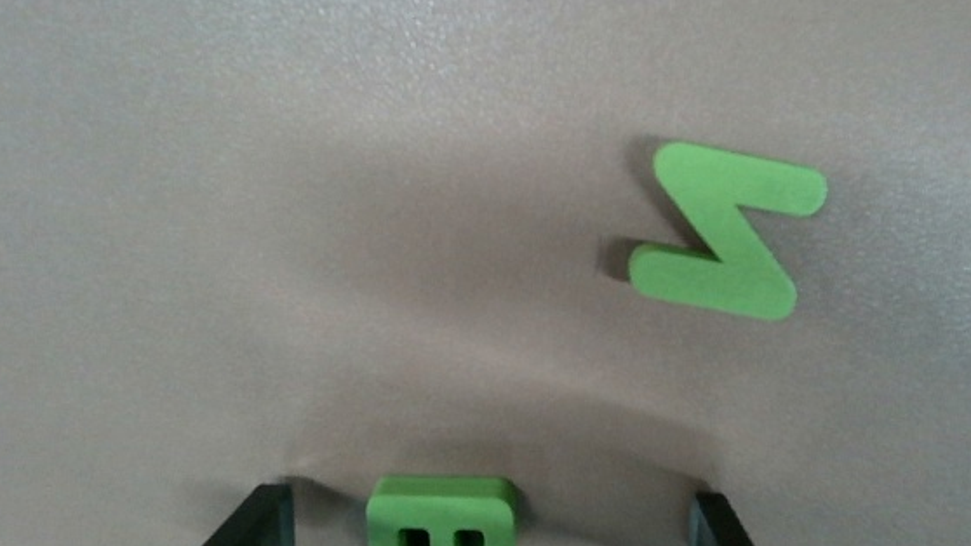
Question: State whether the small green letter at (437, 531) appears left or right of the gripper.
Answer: Left

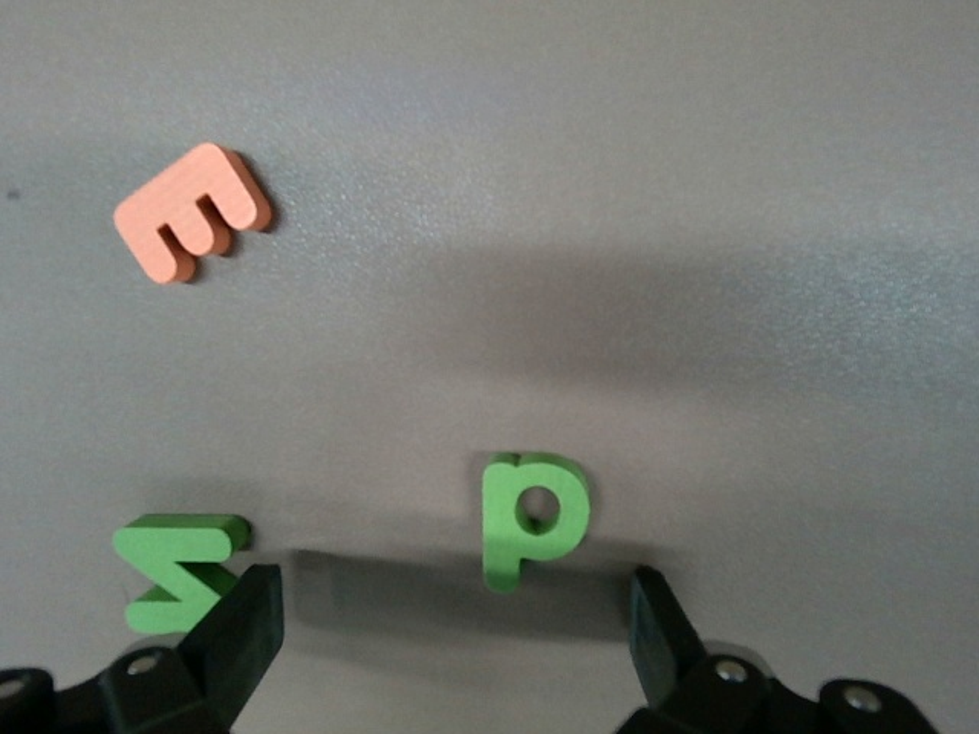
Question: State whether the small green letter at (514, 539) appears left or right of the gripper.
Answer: Right

